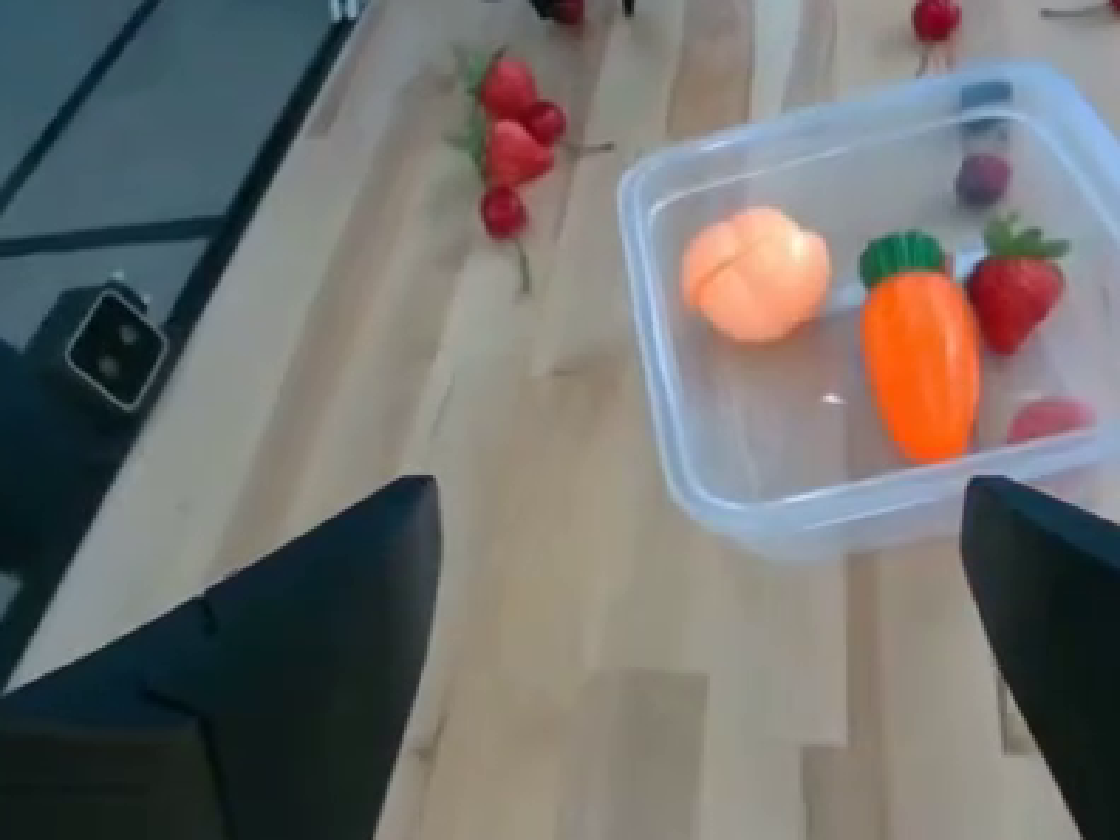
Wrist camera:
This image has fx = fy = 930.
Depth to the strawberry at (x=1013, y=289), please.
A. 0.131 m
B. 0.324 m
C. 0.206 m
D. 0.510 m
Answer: B. 0.324 m
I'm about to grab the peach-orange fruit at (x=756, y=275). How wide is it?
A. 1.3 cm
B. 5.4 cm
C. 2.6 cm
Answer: B. 5.4 cm
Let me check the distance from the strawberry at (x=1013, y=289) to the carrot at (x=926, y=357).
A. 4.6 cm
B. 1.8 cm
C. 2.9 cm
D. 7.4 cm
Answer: A. 4.6 cm
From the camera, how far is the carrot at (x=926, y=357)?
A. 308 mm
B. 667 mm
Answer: A. 308 mm
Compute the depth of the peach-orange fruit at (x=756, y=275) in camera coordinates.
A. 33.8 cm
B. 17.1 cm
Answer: A. 33.8 cm
